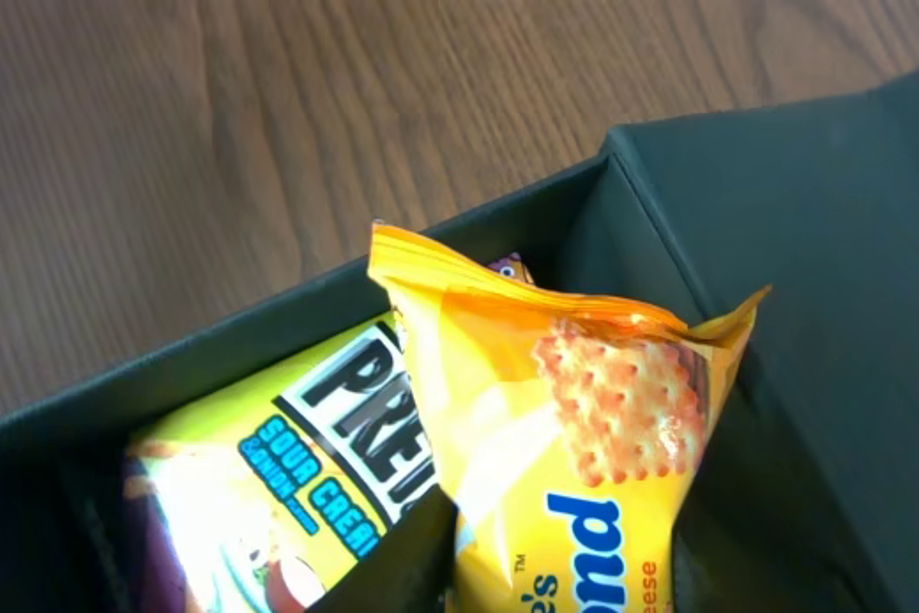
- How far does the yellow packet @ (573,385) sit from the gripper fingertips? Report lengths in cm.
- roughly 3.3 cm
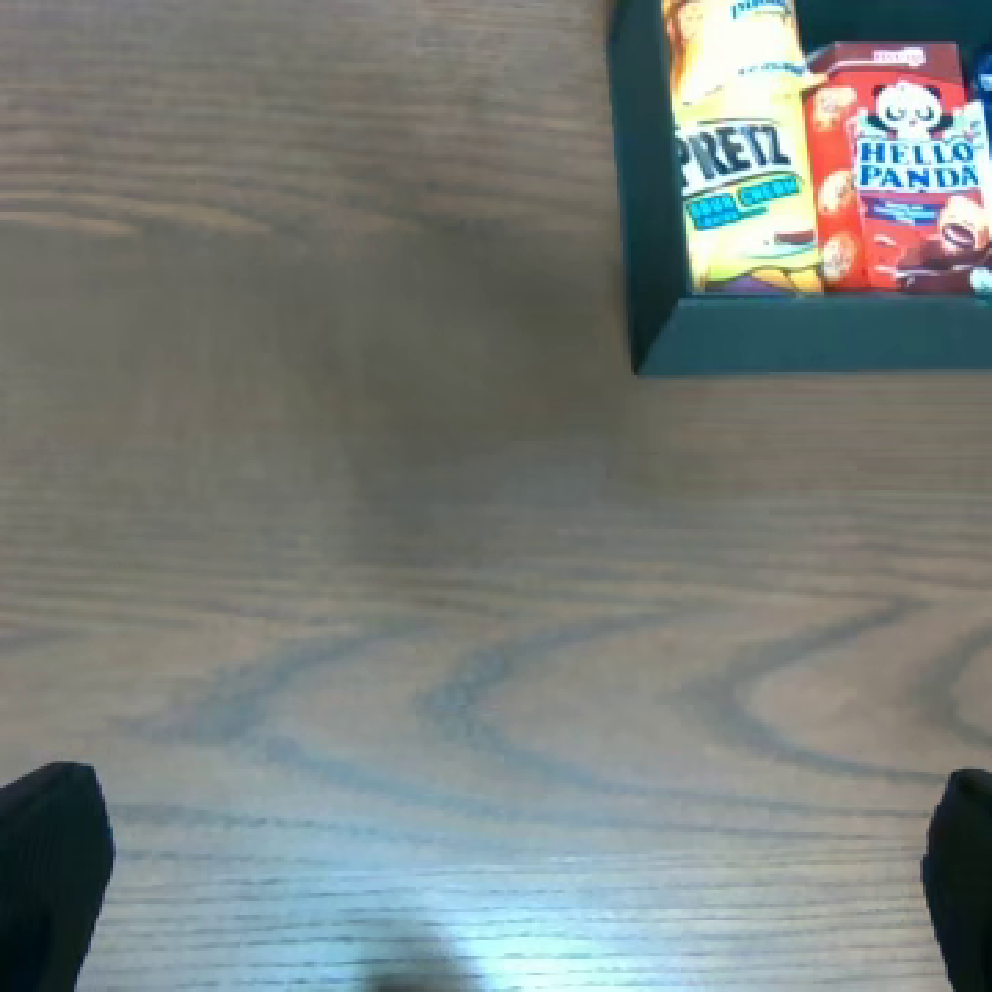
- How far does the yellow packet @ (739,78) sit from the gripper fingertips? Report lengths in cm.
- roughly 38.4 cm
